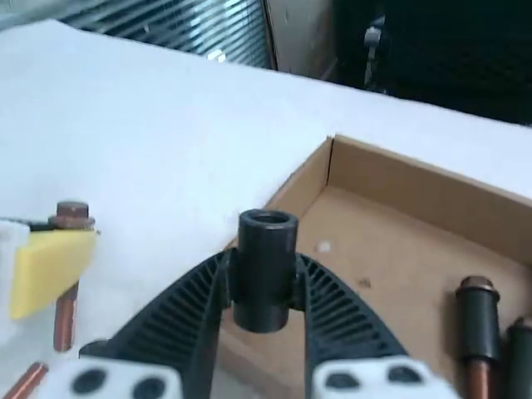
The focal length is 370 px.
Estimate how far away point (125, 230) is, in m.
0.270
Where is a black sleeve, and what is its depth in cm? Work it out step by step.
Location: (266, 264)
Edge pixels: (261, 333), (269, 210)
Size in pixels = √((269 − 261)² + (333 − 210)²) = 123 px
True size ≈ 4.0 cm
Depth = focal length × true size ÷ size in pixels = 370 × 4.0 ÷ 123 = 12.0 cm
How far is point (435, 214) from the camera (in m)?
0.232
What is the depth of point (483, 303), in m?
0.182
